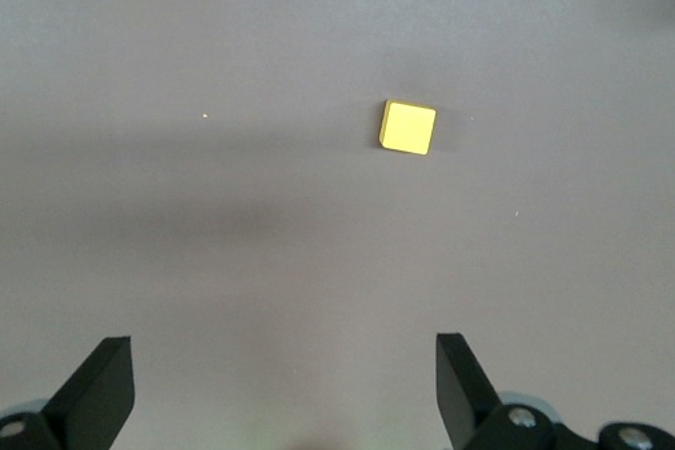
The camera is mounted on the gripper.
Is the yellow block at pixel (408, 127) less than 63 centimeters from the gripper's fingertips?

Yes.

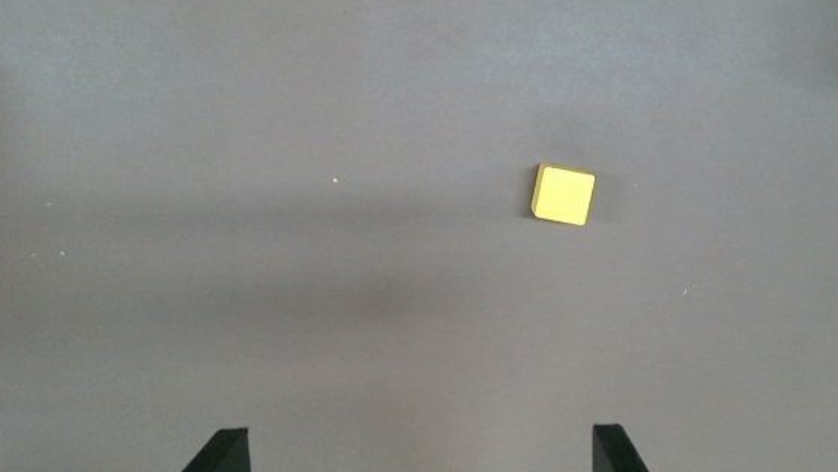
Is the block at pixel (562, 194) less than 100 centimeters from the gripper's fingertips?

Yes.

